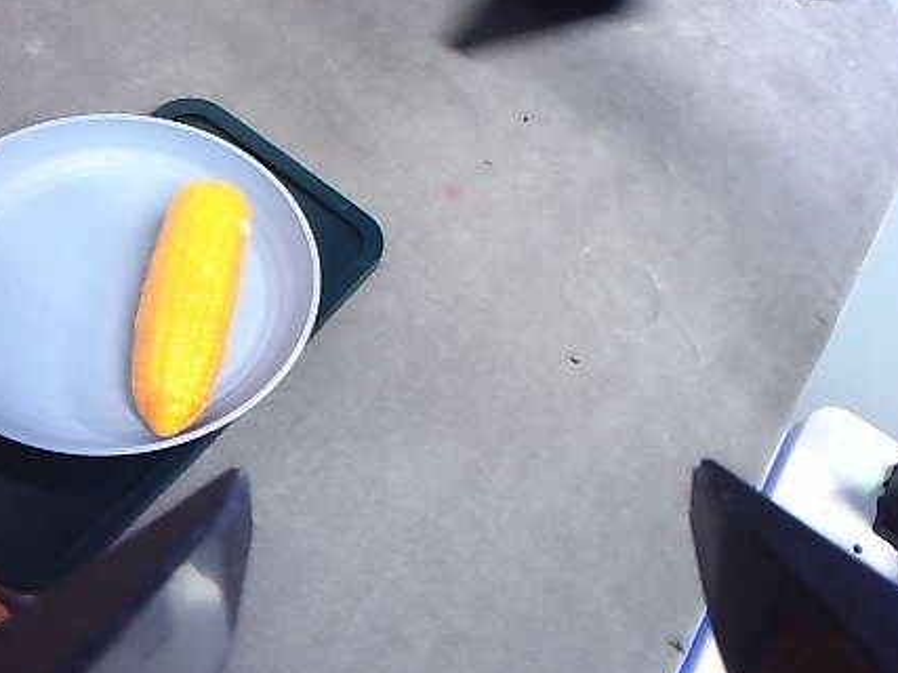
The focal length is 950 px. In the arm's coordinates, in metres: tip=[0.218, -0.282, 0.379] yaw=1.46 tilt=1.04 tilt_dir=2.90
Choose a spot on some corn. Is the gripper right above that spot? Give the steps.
Corn: at (190, 303)
Going straight down, the gripper lands: below the picture
Offset right in the picture ≈ -0.082 m
Offset up in the picture ≈ 0.229 m
Picture right, in the arm's axes = (cos(yaw), sin(yaw)) = (cos(1.46), sin(1.46)) = (0.111, 0.994)
Picture up, in the arm's axes = (-sin(yaw), cos(yaw)) = (-0.994, 0.111)
Move = offset right × picture right + offset up × picture up = -0.082 × (0.111, 0.994) + 0.229 × (-0.994, 0.111) = (-0.237, -0.056) m
Goal = tip + move = (0.218, -0.282) + (-0.237, -0.056) = (-0.019, -0.338) m
Distance to move = √((-0.237)² + (-0.056)²) = 0.244 m
Lined up (within 0.02 m)? 0.244 ≥ 0.02, so no
